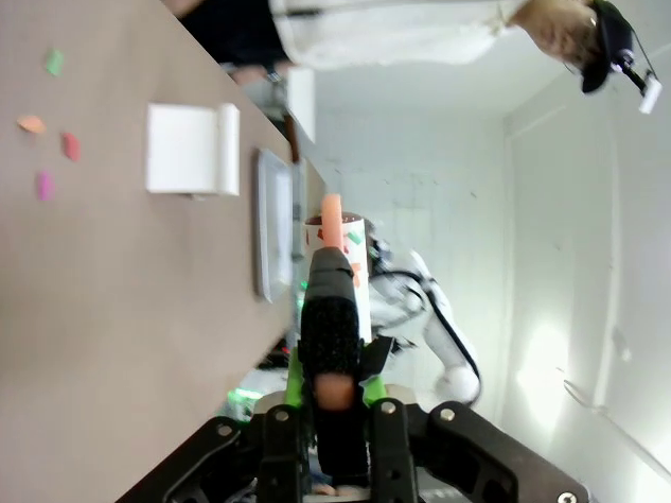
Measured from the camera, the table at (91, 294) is 0.3 m away.
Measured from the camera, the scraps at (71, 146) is 0.3 m away.
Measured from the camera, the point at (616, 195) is 2.0 m away.
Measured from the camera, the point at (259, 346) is 0.9 m away.
